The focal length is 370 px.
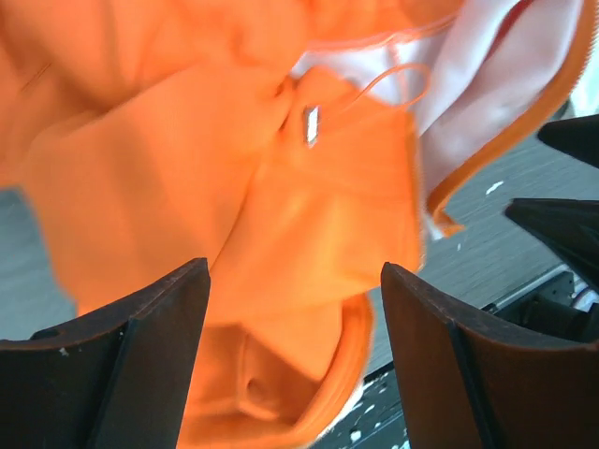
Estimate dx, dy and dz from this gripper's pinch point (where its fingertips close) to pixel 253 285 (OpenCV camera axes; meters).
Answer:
(-0.024, 0.017, 0.058)

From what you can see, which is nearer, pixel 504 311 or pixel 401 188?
pixel 401 188

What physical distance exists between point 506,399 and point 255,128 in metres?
0.167

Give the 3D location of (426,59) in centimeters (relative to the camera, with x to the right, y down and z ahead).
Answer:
(8.5, -11.3, 24.6)

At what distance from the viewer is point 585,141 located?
9.13 inches

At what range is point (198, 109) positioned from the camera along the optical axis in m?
0.174

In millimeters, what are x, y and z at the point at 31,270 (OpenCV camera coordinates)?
(-194, 32, 261)

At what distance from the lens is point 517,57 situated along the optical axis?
218 mm

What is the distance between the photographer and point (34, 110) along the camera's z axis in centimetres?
24.4

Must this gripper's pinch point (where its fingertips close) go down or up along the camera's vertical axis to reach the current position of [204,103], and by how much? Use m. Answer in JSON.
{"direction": "up", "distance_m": 0.076}

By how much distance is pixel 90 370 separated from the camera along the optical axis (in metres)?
0.064

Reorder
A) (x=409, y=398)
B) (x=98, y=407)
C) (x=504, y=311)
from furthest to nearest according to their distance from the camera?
(x=504, y=311)
(x=409, y=398)
(x=98, y=407)

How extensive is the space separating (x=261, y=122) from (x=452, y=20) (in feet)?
0.495

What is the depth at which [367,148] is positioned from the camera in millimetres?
236

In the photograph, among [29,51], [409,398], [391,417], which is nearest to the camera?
[409,398]

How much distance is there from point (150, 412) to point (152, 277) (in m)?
0.106

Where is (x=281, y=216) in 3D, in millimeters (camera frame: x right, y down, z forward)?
(-11, -6, 215)

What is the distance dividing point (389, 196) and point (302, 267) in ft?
0.241

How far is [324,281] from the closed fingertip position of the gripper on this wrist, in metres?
0.096

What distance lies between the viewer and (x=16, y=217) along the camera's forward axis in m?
0.253

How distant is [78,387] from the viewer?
60 millimetres

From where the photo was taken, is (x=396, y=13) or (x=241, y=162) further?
(x=396, y=13)

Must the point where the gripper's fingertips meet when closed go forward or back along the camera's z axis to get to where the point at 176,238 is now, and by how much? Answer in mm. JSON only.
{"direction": "forward", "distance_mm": 31}

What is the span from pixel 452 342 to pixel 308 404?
0.196 meters

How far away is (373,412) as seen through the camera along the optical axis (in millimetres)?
419

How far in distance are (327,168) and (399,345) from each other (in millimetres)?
130

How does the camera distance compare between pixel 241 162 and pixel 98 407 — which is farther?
pixel 241 162
